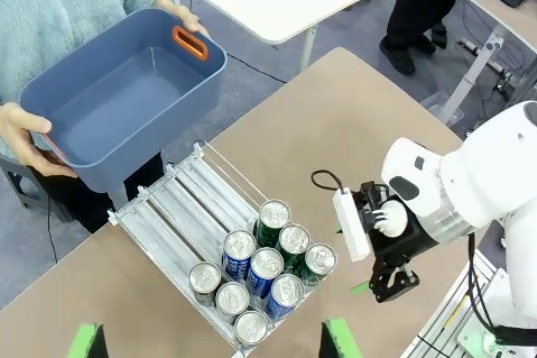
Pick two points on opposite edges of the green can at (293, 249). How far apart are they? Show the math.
Real size ≈ 4.5 cm
Edge pixels: (278, 241), (303, 254)
Size in the image = √((303 - 278)² + (254 - 241)²) = 28 px
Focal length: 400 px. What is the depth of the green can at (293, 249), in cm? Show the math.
Depth = focal length · real size / size in the image = 400 · 4.5 / 28 = 64.3 cm
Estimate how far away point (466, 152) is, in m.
0.34
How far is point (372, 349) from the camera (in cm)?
69.0
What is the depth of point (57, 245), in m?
1.68
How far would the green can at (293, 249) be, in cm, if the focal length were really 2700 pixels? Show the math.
Depth = focal length · real size / size in the image = 2700 · 4.5 / 28 = 433.9 cm
